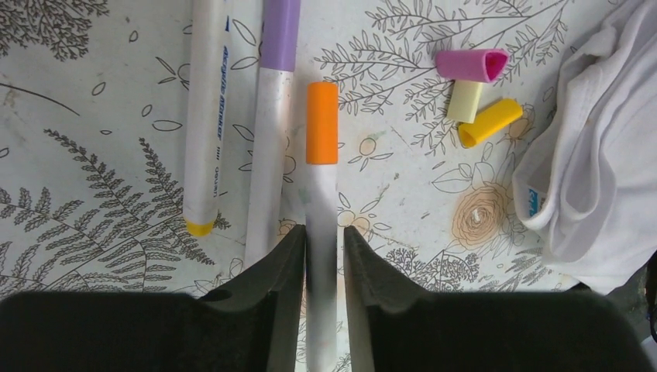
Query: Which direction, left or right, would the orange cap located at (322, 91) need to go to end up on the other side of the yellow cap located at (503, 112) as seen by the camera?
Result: right
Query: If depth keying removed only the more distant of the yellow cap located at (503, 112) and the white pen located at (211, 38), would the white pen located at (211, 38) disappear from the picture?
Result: no
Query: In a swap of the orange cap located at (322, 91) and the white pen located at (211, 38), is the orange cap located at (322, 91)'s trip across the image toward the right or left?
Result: left
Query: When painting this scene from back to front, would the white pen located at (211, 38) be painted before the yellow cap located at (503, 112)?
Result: no
